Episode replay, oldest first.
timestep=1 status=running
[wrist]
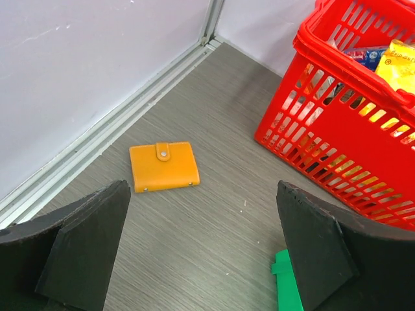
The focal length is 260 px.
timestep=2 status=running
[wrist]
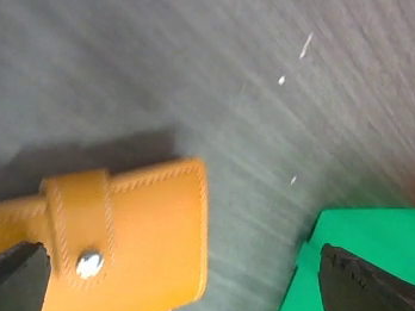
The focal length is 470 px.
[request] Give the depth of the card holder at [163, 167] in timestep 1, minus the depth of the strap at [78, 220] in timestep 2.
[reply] 24.2 cm.
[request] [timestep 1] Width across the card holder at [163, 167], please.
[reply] ~10.1 cm.
